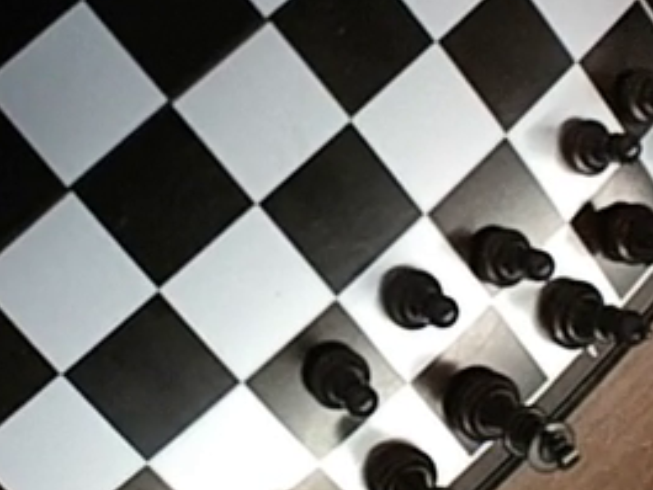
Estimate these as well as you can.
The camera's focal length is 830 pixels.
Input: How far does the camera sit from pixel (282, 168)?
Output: ~202 mm
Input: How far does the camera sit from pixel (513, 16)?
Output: ~217 mm
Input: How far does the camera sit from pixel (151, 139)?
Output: ~192 mm
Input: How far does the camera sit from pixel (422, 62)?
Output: ~210 mm
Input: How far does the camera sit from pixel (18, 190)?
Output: ~184 mm
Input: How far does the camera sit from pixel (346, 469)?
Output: ~216 mm
